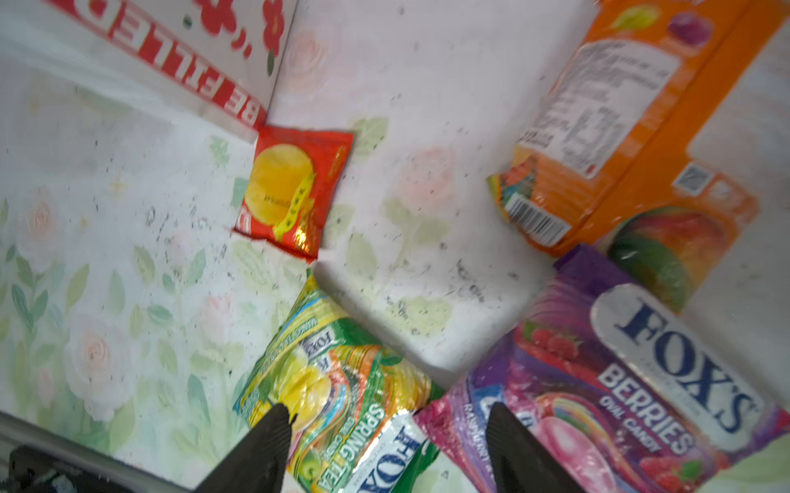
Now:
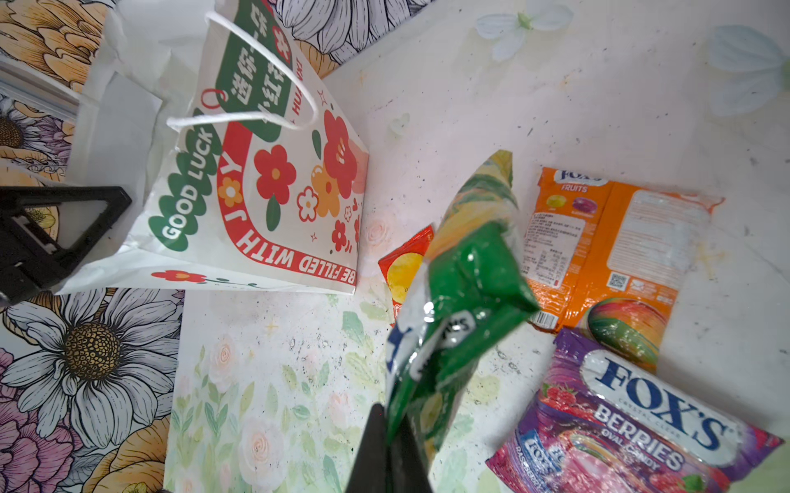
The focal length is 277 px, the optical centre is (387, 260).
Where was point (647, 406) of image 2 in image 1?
[674, 371]
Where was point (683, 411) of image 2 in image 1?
[715, 382]
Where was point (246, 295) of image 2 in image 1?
[76, 128]
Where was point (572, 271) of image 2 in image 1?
[624, 152]
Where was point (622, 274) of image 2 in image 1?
[706, 169]
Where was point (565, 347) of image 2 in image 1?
[574, 274]
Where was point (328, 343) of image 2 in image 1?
[207, 222]
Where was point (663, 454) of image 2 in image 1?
[671, 435]
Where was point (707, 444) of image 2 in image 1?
[729, 426]
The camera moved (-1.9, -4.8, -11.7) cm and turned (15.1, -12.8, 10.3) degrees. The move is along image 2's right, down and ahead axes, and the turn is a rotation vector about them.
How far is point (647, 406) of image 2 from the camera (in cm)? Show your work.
Same point in image 1: (674, 371)
Lens distortion: small, but non-square pixels can throw off triangulation
Depth ≈ 20.4 cm
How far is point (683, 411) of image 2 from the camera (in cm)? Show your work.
Same point in image 1: (715, 382)
Lens distortion: small, but non-square pixels can throw off triangulation
Depth ≈ 19.6 cm
